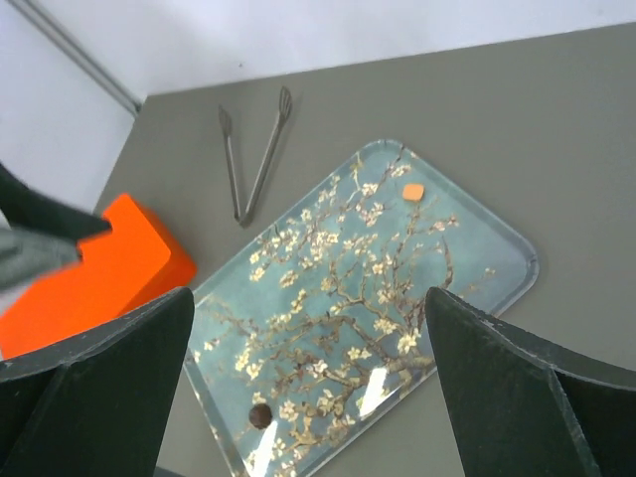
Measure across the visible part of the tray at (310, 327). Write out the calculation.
True size ≈ 44.9 cm
Edge pixels: (209, 420), (470, 197)
Apparent size = √((470 − 209)² + (420 − 197)²) = 343 px
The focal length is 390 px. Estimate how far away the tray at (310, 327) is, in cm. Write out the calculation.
Depth = focal length × true size ÷ apparent size = 390 × 44.9 ÷ 343 = 51.1 cm
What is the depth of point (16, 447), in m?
0.06
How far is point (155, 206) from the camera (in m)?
0.74
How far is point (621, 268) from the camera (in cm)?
42.1
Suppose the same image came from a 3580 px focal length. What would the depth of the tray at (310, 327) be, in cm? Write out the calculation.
Depth = focal length × true size ÷ apparent size = 3580 × 44.9 ÷ 343 = 468.6 cm
